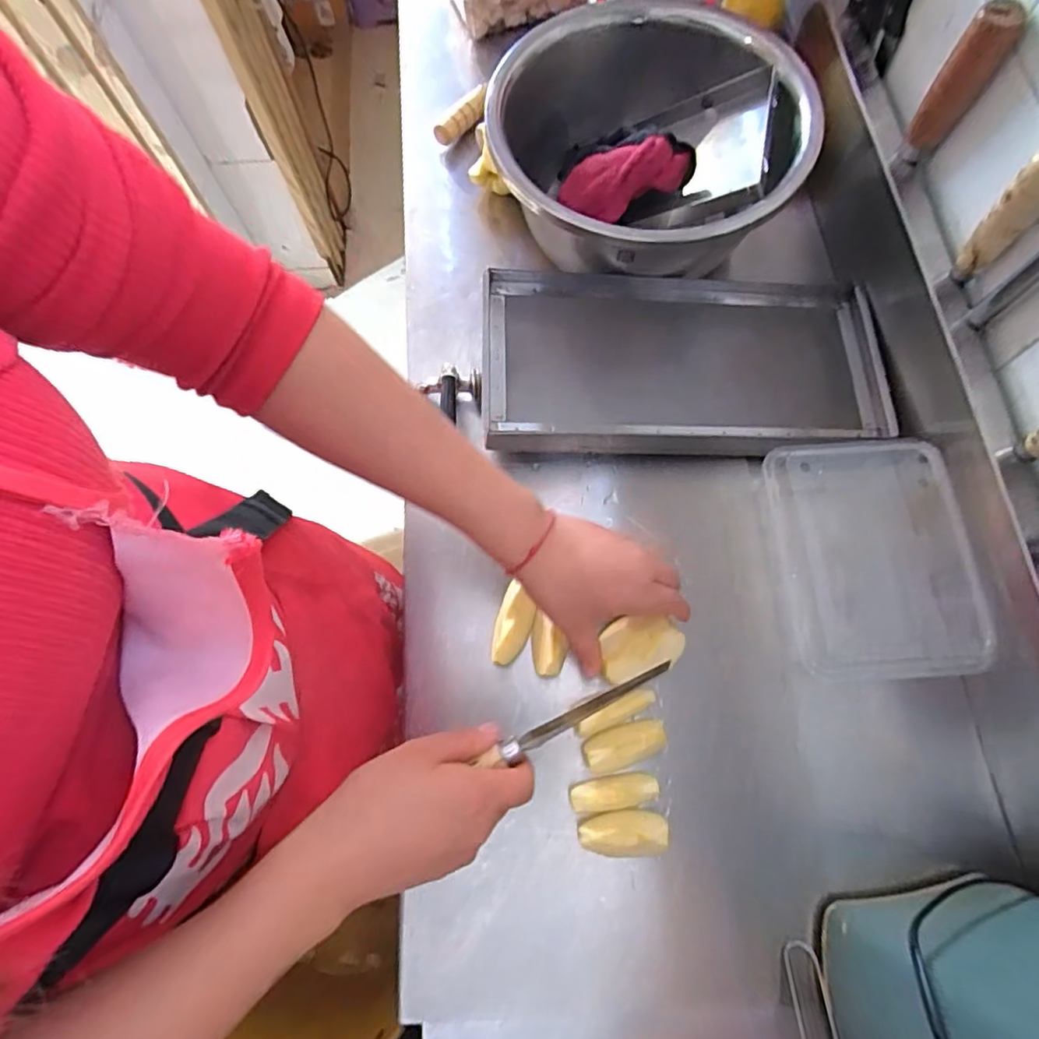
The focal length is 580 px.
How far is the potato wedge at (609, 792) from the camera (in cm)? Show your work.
Edges: (569, 801), (659, 785)
Real span ≈ 6.5 cm
Span in pixels = √((659 - 569)² + (801 - 785)²) = 91 px
Distance from the camera = focal length · real span / span in pixels = 580 · 6.5 / 91 = 41.4 cm
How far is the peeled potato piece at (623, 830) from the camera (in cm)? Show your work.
Edges: (577, 833), (669, 833)
Real span ≈ 6.4 cm
Span in pixels = 669 - 577 = 92 px
Distance from the camera = focal length · real span / span in pixels = 580 · 6.4 / 92 = 40.3 cm
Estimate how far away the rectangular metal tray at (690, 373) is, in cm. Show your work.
Edges: (482, 361), (885, 368)
Real span ≈ 34.5 cm
Span in pixels = √((885 - 482)² + (368 - 361)²) = 403 px
Distance from the camera = focal length · real span / span in pixels = 580 · 34.5 / 403 = 49.7 cm
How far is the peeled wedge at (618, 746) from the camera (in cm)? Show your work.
Edges: (583, 761), (664, 730)
Real span ≈ 6.3 cm
Span in pixels = √((664 - 583)² + (761 - 730)²) = 87 px
Distance from the camera = focal length · real span / span in pixels = 580 · 6.3 / 87 = 42.0 cm
